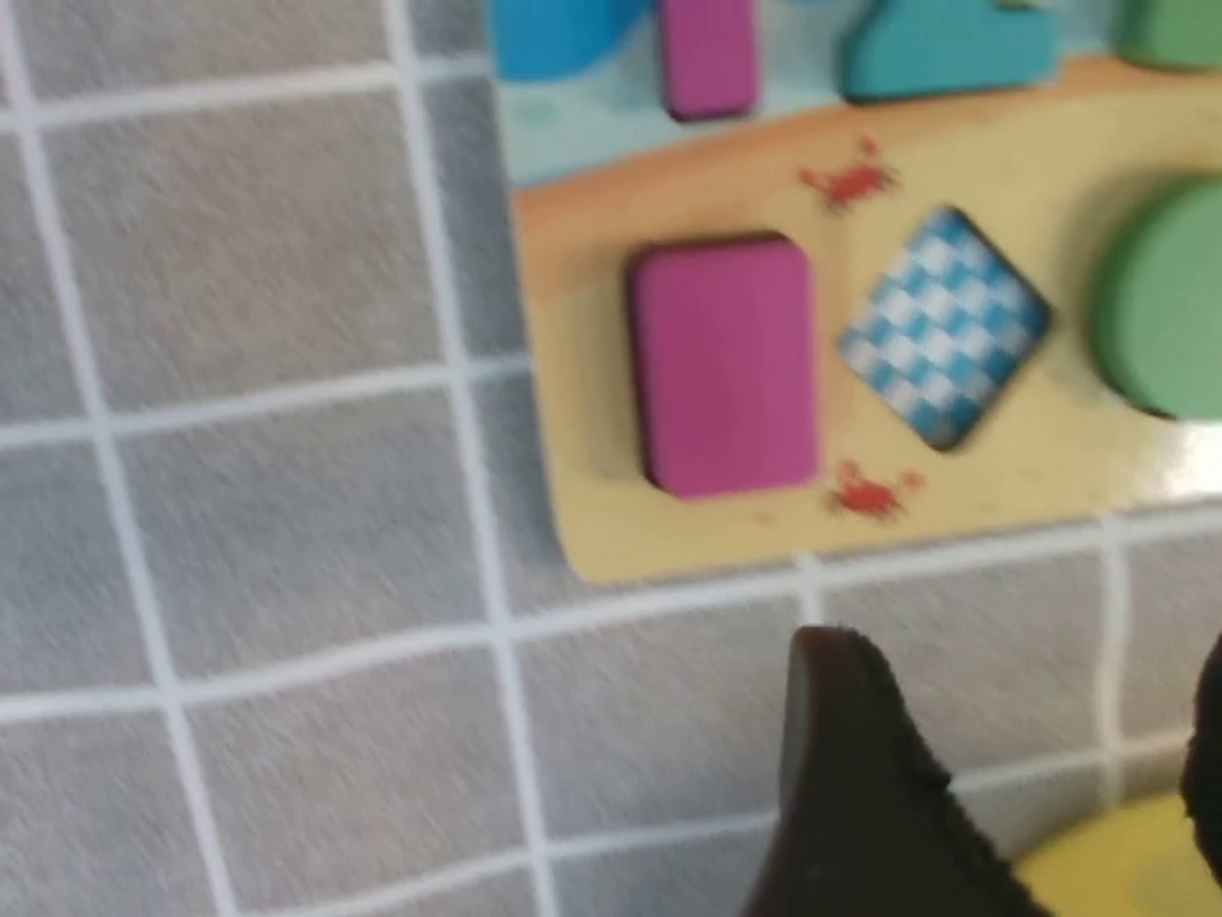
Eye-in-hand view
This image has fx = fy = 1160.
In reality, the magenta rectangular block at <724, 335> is 1 in wide.
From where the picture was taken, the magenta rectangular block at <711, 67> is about 6 in away.
